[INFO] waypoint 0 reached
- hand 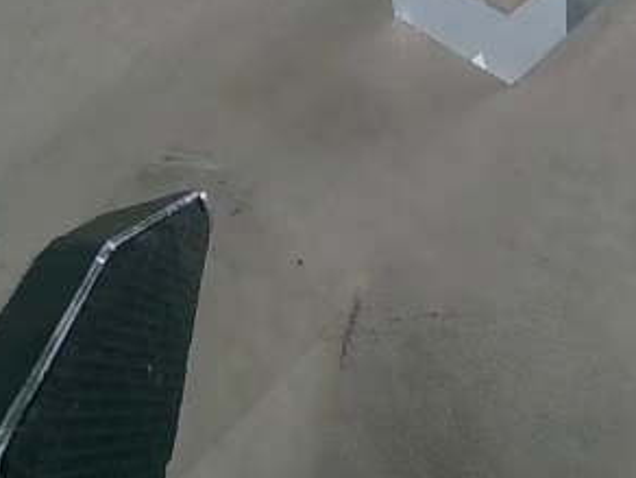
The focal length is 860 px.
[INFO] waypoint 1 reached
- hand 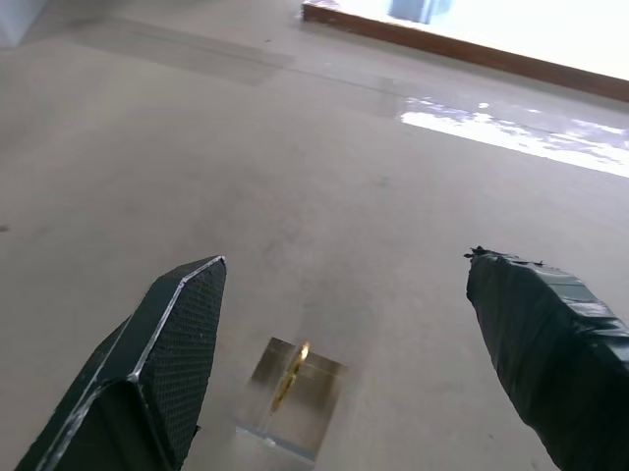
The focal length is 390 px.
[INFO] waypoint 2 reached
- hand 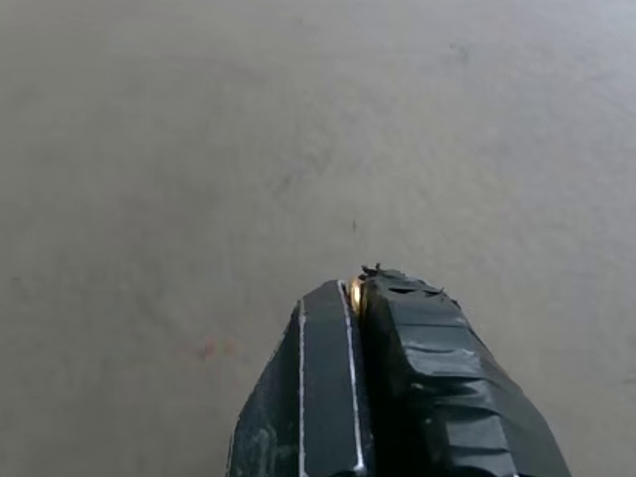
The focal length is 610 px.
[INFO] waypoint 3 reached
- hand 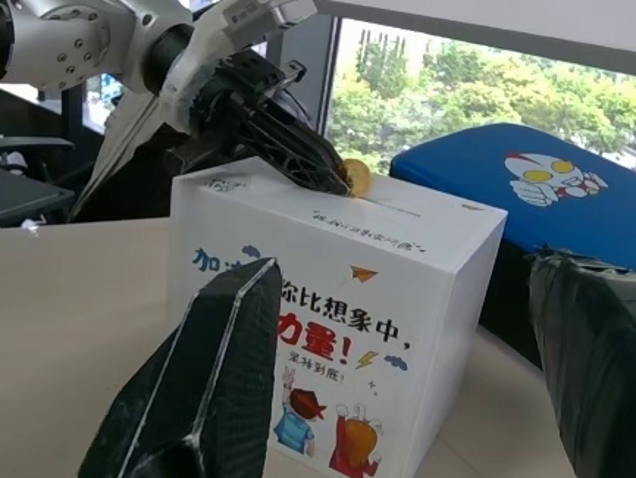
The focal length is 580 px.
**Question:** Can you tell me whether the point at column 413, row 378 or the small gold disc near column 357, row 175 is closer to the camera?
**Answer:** the point at column 413, row 378

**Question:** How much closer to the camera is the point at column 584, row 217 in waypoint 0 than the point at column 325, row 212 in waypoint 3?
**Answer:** 7.0in

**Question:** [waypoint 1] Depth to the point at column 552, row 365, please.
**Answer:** ~2.7in

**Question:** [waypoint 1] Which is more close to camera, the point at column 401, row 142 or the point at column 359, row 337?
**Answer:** the point at column 359, row 337

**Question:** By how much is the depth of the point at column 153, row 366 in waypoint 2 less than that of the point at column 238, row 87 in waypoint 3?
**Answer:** 8.2in

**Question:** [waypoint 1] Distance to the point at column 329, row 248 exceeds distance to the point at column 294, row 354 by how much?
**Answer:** ~1.4in

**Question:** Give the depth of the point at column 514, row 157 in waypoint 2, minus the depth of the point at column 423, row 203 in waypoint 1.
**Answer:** -1.7in

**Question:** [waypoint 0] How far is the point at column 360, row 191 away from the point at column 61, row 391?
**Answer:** ~2.7in

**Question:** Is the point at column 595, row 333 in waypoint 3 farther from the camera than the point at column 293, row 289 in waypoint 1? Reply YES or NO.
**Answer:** NO

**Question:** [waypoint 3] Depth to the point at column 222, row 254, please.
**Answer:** ~12.3in

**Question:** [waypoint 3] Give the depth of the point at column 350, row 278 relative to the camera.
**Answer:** ~11.1in

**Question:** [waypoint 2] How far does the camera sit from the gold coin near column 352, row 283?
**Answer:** ~3.7in

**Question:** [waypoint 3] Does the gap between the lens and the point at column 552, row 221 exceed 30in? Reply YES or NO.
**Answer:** NO

